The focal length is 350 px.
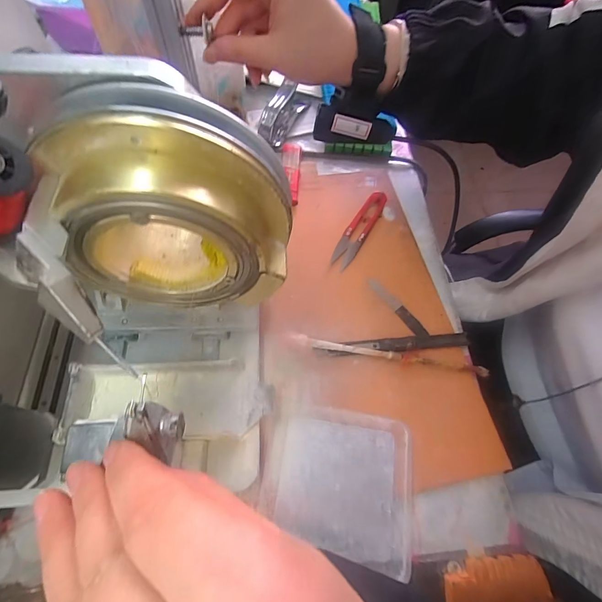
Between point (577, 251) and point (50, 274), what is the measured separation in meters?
0.299

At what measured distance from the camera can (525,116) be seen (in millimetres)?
321

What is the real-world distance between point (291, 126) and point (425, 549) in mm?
444

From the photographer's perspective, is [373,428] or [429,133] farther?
[429,133]

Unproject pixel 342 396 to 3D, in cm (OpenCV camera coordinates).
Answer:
(3.5, 7.9, 28.7)

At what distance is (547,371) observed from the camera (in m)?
0.320

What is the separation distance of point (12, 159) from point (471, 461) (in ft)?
1.077

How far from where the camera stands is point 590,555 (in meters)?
0.235

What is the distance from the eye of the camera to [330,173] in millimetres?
404

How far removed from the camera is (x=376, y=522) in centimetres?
24.7

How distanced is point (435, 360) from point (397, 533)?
136 mm

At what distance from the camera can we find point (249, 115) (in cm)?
43.5

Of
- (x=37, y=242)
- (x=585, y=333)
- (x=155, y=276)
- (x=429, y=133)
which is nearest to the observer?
(x=37, y=242)

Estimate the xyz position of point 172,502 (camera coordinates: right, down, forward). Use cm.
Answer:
(-3.6, 5.7, 9.8)

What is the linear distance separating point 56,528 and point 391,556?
21.5 centimetres

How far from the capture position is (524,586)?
22.8cm

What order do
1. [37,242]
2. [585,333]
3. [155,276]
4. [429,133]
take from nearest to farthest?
[37,242]
[155,276]
[585,333]
[429,133]

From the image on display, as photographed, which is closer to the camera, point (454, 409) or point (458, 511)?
point (458, 511)

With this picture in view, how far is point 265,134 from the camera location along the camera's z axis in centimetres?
40.7

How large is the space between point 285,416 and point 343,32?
0.990 feet

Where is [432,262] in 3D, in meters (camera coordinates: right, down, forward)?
(0.134, -0.039, 0.357)

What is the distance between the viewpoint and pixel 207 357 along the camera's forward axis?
278 mm

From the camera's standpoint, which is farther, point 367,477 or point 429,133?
point 429,133
